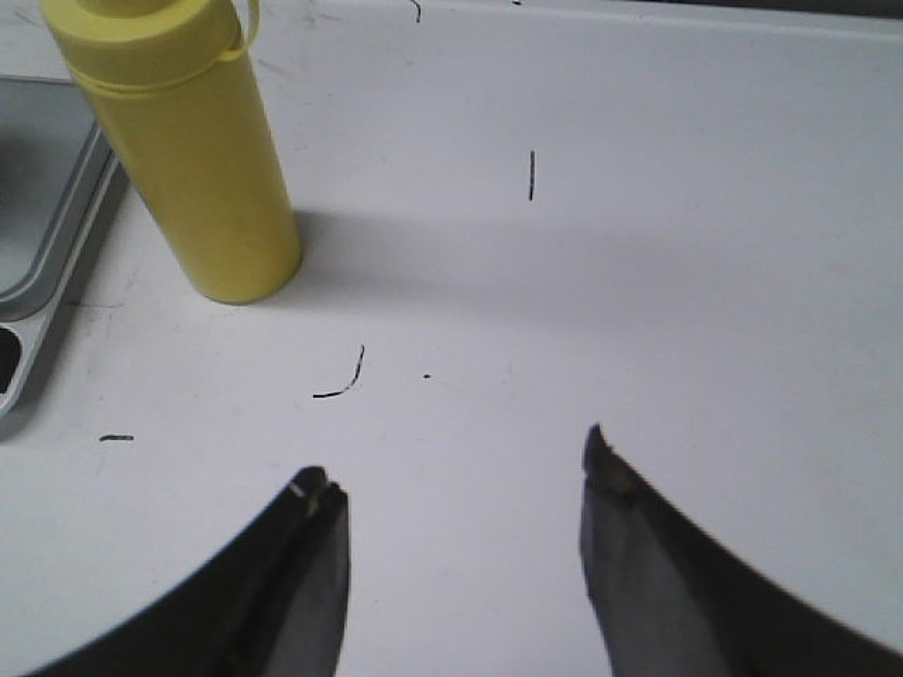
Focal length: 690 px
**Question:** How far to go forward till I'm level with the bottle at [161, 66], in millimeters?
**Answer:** Around 153 millimeters

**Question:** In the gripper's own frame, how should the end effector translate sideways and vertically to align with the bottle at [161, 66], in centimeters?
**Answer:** 10.1 centimeters left; 6.9 centimeters up

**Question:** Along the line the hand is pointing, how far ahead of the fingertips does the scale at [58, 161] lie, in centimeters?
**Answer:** Around 26.8 centimeters

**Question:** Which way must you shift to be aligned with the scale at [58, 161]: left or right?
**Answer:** Left

